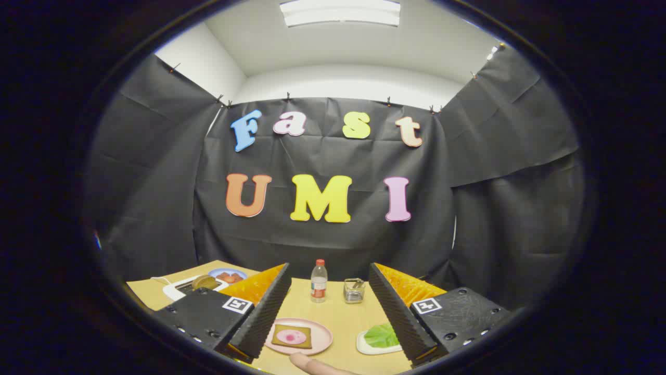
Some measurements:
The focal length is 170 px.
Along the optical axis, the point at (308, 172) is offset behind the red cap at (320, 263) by 0.441 meters.
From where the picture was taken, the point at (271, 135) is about 1.050 meters away.
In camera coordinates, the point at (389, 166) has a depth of 1.041 meters.
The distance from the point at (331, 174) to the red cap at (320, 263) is 0.616 meters.
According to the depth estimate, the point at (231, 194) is 0.939 meters from the camera.
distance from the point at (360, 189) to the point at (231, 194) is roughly 0.837 meters
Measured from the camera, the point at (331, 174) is 1.020 meters away.
